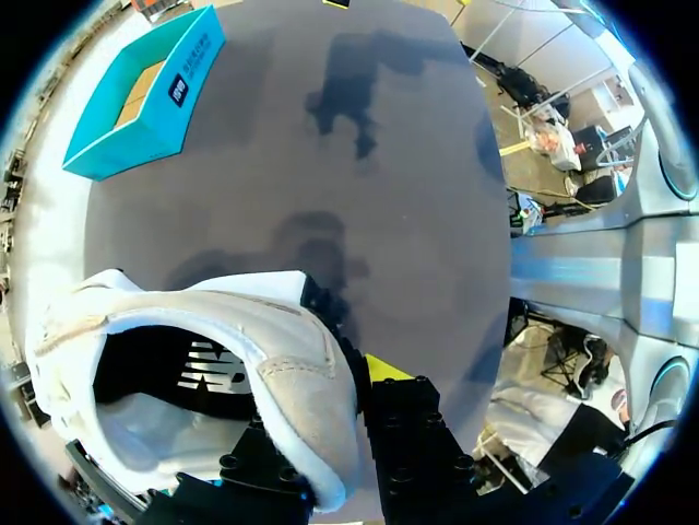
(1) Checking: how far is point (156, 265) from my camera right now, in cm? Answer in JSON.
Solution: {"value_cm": 30.6}
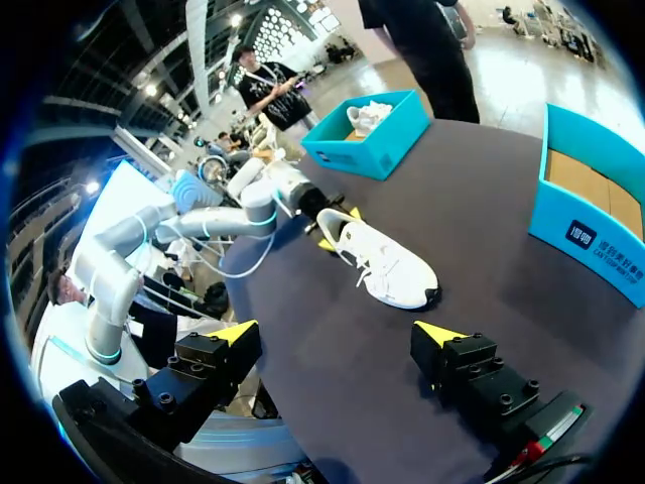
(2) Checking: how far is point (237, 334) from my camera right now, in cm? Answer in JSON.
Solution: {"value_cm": 9.1}
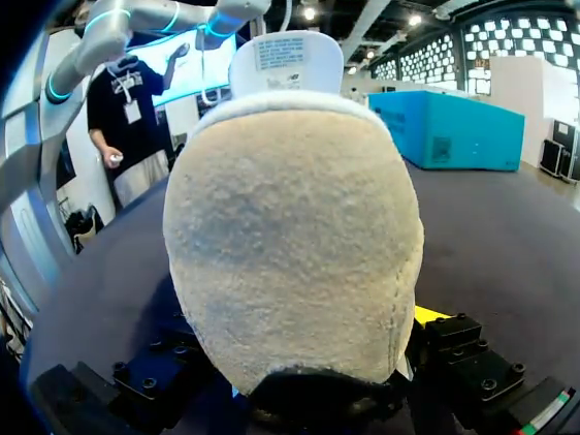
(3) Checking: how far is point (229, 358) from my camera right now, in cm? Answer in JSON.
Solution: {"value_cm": 5.4}
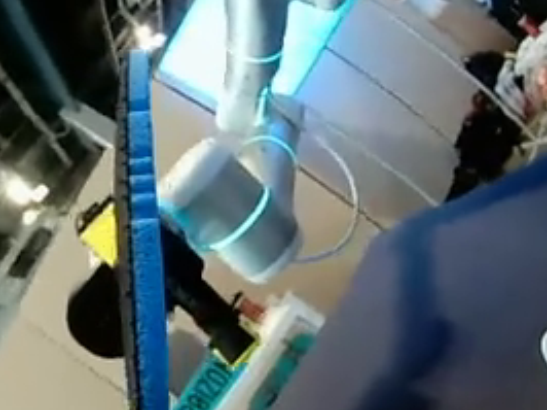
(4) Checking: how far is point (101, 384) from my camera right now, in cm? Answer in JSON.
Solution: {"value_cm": 215.2}
